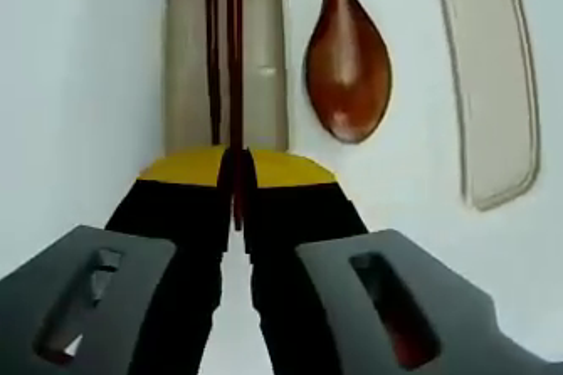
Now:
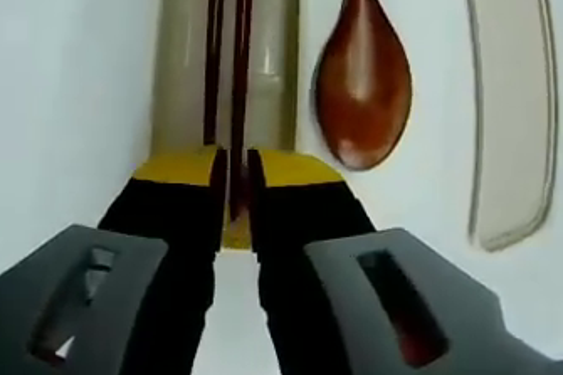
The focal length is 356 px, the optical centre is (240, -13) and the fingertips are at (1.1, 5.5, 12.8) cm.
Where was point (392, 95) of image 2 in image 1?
[373, 74]
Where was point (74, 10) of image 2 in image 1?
[84, 26]
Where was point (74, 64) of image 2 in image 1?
[88, 76]
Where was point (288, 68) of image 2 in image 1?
[279, 60]
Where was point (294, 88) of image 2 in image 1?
[285, 80]
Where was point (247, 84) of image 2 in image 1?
[245, 79]
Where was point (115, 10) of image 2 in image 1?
[121, 23]
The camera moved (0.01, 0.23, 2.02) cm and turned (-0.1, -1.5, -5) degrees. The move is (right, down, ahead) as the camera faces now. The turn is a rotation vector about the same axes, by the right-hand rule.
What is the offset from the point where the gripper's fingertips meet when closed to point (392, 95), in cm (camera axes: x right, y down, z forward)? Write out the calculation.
Match in image 1: (373, 74)
Lens distortion: too large to triangulate
Depth by eye ≈ 12.1 cm
Right of the camera ≈ 5.7 cm
Down from the camera ≈ 4.1 cm
From the fingertips = (right, down, depth) - fingertips = (5.7, 4.1, 12.1) - (1.1, 5.5, 12.8) = (4.6, -1.4, -0.7) cm
Between the fingers? maybe
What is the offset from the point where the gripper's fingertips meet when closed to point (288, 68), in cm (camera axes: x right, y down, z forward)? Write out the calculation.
Match in image 1: (279, 60)
Lens distortion: small
Without the rotation = (279, 60) rotated by (0.1, 1.5, 5) degrees = (282, 63)
Parallax in x = 282 - 288 = -6 px, too small to triangulate
Depth by eye ≈ 13.5 cm
Right of the camera = (x - centre x) · depth / focal length = (288 - 240) · 13.5 / 356 = 1.8 cm
Down from the camera = (y - centre y) · depth / focal length = (68 - (-13)) · 13.5 / 356 = 3.1 cm
From the fingertips = (right, down, depth) - fingertips = (1.8, 3.1, 13.5) - (1.1, 5.5, 12.8) = (0.7, -2.4, 0.7) cm
Between the fingers? no
